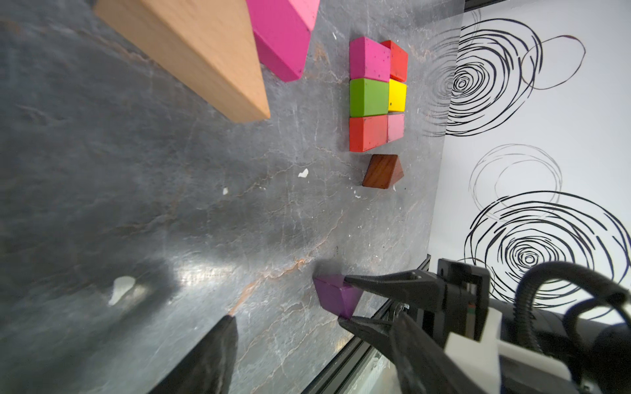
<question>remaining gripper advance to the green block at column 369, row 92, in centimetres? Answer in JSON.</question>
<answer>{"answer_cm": 15.7}</answer>
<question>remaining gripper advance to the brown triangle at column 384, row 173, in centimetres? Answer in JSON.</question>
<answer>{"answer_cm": 16.4}</answer>
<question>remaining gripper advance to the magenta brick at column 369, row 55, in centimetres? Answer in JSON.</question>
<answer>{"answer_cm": 16.1}</answer>
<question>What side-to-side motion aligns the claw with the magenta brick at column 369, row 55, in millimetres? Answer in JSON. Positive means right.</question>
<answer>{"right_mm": 49}</answer>
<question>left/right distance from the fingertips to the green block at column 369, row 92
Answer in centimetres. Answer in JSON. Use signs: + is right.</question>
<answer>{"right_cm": 5.1}</answer>
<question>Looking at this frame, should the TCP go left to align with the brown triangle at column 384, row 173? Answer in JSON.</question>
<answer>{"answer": false}</answer>
